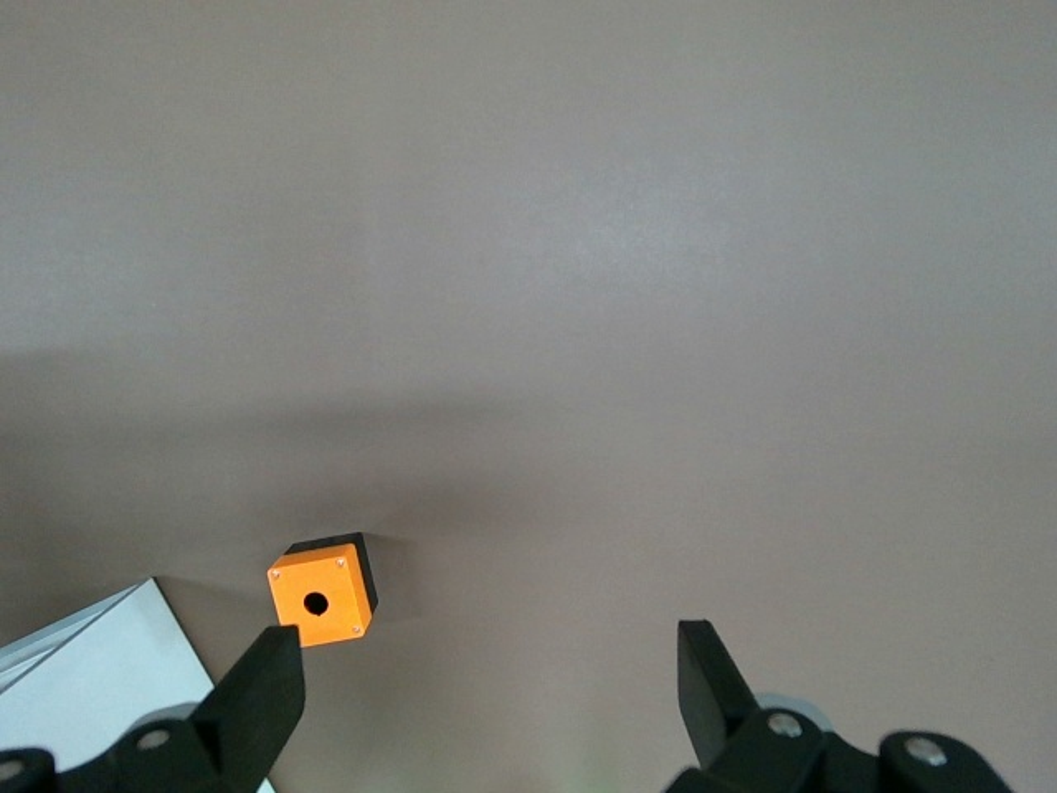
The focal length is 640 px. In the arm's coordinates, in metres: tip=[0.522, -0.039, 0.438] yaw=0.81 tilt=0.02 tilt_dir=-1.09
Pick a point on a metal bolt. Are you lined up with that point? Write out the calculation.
Metal bolt: at (922, 750)
Where the gripper would land: (519, 400)
Gap right in the image ≈ 0.070 m
Gap up in the image ≈ 0.015 m (measured in the arm's xy plane; from this camera angle, the point appears below the landing spot)
Image right, in the arm's axes = (cos(yaw), sin(yaw)) = (cos(0.81), sin(0.81)) = (0.689, 0.724)
Image up, in the arm's axes = (-sin(yaw), cos(yaw)) = (-0.724, 0.689)
Move = gap right × image right + gap up × image up = 0.070 × (0.689, 0.724) + 0.015 × (-0.724, 0.689) = (0.037, 0.061) m
Goal = tip + move = (0.522, -0.039) + (0.037, 0.061) = (0.559, 0.022) m
Length of the move = √(0.037² + 0.061²) = 0.071 m
Lined up (within 0.02 m)? 0.071 ≥ 0.02, so no
